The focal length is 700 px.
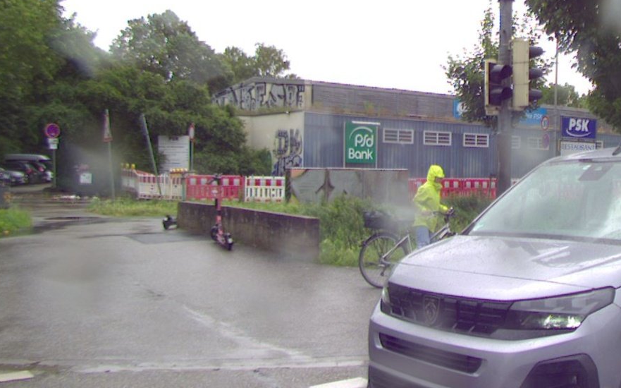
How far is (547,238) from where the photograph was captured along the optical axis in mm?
3816

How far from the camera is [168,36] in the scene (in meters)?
64.4

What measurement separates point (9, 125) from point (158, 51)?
13.2 m

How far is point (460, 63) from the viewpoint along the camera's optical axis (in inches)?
878

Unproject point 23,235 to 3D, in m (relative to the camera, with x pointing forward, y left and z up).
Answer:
(14.02, 5.18, -0.73)

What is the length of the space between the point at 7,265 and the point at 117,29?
59.9 meters

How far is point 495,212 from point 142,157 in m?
31.5

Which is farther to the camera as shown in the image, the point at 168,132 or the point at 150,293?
the point at 168,132

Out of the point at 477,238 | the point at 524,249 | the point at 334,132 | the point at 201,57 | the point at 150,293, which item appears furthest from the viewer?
the point at 201,57

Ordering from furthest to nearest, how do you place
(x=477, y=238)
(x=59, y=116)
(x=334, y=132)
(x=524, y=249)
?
(x=334, y=132) > (x=59, y=116) > (x=477, y=238) > (x=524, y=249)

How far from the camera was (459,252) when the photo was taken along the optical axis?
397cm

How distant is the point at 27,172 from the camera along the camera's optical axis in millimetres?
53846

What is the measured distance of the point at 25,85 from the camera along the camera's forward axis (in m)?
35.2

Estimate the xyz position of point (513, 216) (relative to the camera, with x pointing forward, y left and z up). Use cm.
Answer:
(480, -144, -16)

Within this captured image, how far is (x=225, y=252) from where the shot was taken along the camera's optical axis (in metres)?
11.8

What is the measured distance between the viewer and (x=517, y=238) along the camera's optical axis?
395 centimetres

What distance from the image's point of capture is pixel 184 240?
1340 cm

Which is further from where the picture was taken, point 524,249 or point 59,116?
point 59,116

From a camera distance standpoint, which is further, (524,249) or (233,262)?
(233,262)

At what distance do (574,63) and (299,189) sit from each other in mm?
7846

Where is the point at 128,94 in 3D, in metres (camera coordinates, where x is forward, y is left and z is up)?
(34.52, 8.28, 4.47)

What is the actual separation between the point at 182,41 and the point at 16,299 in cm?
5741

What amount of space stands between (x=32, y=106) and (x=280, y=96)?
12.8 m
